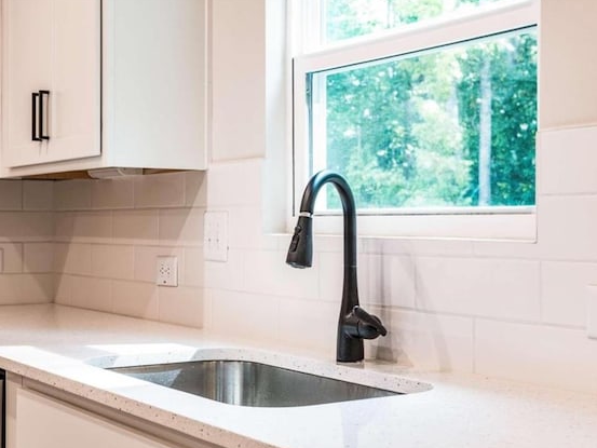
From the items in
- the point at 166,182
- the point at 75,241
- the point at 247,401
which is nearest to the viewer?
the point at 247,401

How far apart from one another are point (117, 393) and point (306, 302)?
25.7 inches

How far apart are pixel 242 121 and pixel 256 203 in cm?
23

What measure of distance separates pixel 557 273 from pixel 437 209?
0.41 metres

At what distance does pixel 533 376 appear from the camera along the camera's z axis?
1.50 m

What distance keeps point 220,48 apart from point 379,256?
0.83m

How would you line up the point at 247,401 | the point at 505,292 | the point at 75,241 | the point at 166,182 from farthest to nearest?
the point at 75,241
the point at 166,182
the point at 247,401
the point at 505,292

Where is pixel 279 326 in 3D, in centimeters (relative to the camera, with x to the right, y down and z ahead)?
(-5, 25, 207)

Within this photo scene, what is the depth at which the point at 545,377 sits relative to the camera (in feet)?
4.86

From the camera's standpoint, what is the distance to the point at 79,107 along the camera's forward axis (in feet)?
7.36

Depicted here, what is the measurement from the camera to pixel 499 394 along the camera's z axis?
4.68ft

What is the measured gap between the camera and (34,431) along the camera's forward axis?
1.76 m

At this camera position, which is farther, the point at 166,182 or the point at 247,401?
the point at 166,182

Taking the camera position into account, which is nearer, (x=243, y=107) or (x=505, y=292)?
(x=505, y=292)

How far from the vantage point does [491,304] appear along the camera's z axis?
1.57 meters

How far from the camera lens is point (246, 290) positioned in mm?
2188

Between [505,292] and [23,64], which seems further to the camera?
[23,64]

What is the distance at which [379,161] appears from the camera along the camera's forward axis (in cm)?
198

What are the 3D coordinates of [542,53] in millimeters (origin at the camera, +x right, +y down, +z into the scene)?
(430, -301, 1501)

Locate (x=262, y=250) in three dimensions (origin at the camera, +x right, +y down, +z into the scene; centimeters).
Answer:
(-9, 7, 213)

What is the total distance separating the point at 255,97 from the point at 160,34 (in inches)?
12.6

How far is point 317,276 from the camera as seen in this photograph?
195 centimetres

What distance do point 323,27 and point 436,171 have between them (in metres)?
0.56
